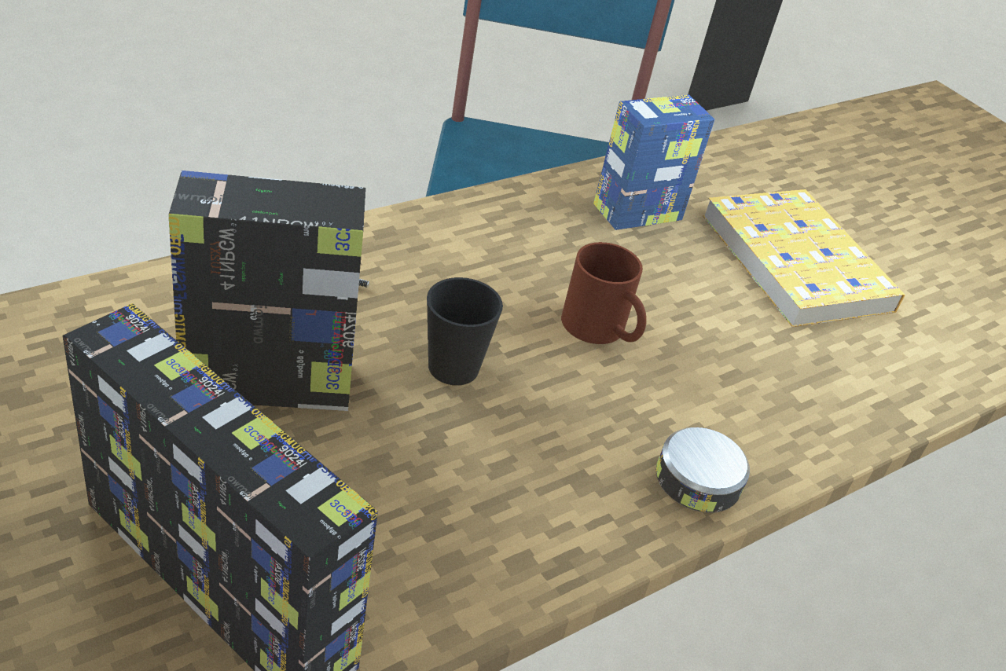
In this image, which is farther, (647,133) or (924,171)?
(924,171)

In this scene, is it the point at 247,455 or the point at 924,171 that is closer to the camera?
the point at 247,455

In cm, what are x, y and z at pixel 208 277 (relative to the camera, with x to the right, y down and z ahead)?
(-25.3, -5.0, 91.4)

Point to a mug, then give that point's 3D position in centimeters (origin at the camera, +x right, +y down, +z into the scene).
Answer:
(602,300), at (10.5, -3.7, 112.7)

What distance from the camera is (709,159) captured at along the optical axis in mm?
1509

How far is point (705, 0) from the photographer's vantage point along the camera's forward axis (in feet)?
14.038

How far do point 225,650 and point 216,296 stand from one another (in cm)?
30.0

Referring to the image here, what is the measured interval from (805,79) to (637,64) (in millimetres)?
636

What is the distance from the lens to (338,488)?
711 mm

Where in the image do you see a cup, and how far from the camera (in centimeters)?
[460,341], 103.2 centimeters

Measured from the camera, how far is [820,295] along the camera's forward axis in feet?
4.108

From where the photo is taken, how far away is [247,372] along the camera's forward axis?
991 millimetres

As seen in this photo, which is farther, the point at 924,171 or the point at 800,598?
the point at 800,598

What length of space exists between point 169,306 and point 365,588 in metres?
0.479

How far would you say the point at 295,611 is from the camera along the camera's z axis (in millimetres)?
714

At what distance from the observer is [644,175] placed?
129.4 centimetres

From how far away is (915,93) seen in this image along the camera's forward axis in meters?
1.781

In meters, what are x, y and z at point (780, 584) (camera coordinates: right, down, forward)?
(0.551, 0.495, 2.110)

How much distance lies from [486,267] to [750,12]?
8.100ft
